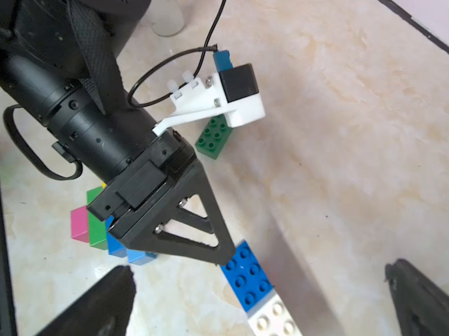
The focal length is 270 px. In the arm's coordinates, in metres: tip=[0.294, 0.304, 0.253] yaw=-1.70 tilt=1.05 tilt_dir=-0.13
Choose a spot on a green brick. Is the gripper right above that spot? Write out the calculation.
Green brick: pixel (215, 136)
Where the gripper would land: (260, 303)
Gap right in the image ≈ -0.067 m
Gap up in the image ≈ 0.192 m
Image right, in the arm's axes = (cos(yaw), sin(yaw)) = (cos(-1.70), sin(-1.70)) = (-0.129, -0.992)
Image up, in the arm's axes = (-sin(yaw), cos(yaw)) = (0.992, -0.129)
Move = gap right * image right + gap up * image up = -0.067 * (-0.129, -0.992) + 0.192 * (0.992, -0.129) = (0.199, 0.042) m
Target = tip + move = (0.294, 0.304) + (0.199, 0.042) = (0.493, 0.346) m
Length of the move = sqrt(0.199^2 + 0.042^2) = 0.203 m
Lined up (within 0.02 m)? 0.203 >= 0.02, so no
